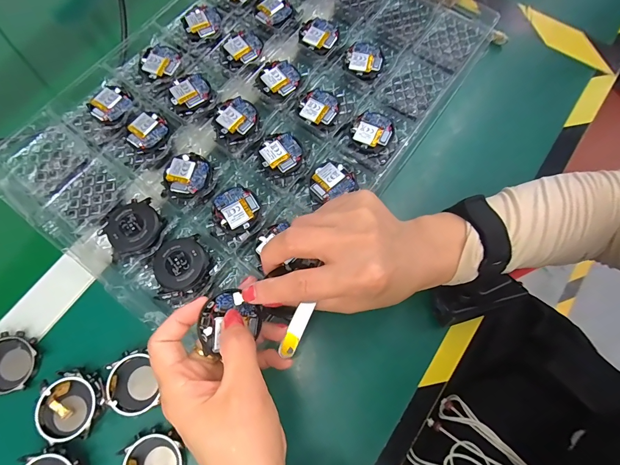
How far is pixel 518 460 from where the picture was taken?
31.0 cm

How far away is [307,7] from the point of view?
37.6 centimetres

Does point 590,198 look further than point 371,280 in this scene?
Yes

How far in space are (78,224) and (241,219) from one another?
14.7cm

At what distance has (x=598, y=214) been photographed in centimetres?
25.1

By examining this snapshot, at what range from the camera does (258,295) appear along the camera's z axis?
20.6cm

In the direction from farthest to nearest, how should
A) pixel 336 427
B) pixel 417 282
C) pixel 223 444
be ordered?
pixel 336 427 > pixel 417 282 > pixel 223 444

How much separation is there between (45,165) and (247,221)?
0.204 meters

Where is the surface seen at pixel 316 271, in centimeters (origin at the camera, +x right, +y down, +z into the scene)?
(0.4, 2.3, 19.5)

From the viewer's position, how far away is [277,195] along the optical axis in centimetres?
31.1

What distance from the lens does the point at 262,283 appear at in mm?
206

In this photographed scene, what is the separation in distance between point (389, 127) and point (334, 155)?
0.190ft

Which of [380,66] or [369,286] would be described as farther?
[380,66]

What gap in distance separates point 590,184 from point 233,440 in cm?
31.3

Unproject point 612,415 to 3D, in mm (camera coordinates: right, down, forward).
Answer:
(263, 159, 291)

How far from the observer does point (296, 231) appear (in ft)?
0.652

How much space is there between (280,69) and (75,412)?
0.352 m

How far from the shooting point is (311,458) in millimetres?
264

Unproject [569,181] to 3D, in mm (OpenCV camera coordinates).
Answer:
(210, -41, 270)

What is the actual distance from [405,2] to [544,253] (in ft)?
1.002

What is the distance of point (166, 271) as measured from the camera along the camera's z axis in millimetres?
277

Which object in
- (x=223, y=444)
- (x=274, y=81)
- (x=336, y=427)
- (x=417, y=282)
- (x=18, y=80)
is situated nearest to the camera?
(x=223, y=444)
